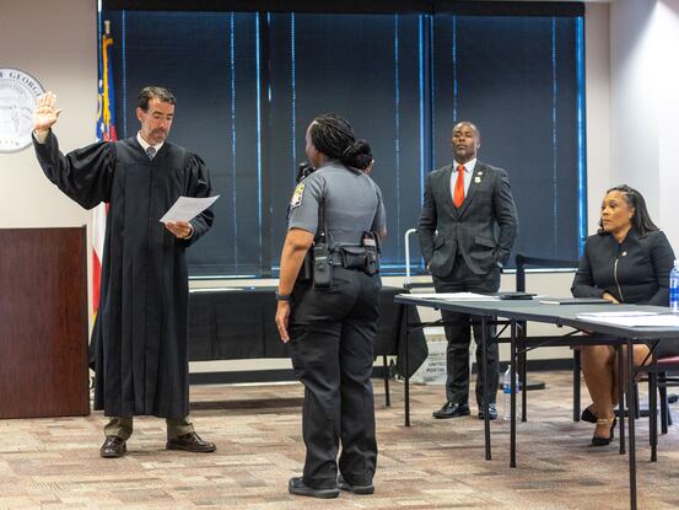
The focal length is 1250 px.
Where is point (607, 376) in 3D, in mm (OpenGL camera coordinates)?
(1226, -557, -5749)

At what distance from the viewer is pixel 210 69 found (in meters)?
8.63

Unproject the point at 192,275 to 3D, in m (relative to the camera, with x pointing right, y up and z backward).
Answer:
(-1.01, -0.14, -8.59)

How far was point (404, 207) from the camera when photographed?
895 centimetres

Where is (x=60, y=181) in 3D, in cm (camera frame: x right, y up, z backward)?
(-120, 32, -536)

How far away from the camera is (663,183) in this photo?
28.2 ft

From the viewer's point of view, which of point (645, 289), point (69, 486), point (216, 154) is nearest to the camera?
point (69, 486)

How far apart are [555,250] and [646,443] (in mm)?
3623

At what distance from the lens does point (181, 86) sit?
8.58 meters

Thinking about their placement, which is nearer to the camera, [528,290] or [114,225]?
[114,225]

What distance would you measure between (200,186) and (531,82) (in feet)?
13.7

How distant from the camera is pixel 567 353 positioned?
366 inches

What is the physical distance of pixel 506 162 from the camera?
30.0ft

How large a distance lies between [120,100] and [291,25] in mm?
1310

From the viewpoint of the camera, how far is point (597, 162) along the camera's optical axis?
9.31 metres

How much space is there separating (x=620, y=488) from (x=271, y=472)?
1370mm

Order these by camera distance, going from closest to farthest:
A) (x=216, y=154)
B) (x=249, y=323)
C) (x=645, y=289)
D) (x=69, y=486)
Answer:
(x=69, y=486)
(x=645, y=289)
(x=249, y=323)
(x=216, y=154)

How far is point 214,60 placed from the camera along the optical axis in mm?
8642

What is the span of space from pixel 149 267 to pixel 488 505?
75.5 inches

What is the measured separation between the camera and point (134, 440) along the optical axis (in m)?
5.99

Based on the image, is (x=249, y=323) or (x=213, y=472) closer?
(x=213, y=472)

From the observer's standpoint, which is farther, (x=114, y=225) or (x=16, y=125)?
(x=16, y=125)

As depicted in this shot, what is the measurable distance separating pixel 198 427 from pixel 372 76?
3.38m
